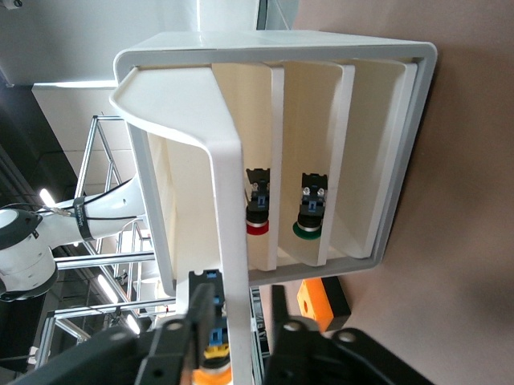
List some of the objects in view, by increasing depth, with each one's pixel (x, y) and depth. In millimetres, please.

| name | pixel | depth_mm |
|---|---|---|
| white plastic bin | [199, 109] | 163 |
| orange and black box | [324, 301] | 541 |

